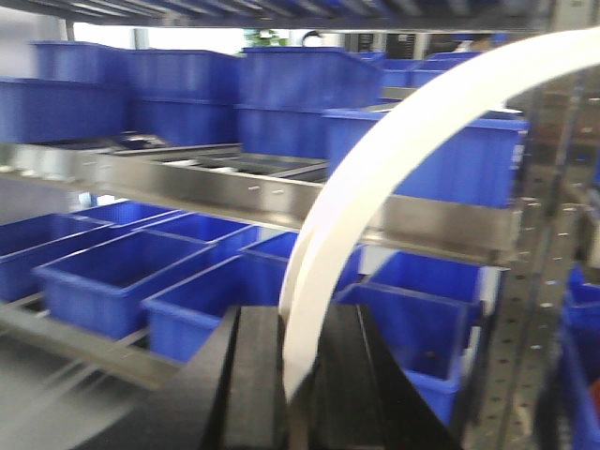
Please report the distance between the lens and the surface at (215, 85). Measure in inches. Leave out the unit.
80

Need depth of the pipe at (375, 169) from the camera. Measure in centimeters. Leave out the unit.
8

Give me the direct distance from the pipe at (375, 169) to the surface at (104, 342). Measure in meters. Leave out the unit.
1.44

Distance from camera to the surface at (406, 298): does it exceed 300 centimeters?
nope

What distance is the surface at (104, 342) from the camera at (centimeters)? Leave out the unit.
135

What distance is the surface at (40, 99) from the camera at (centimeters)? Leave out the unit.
157

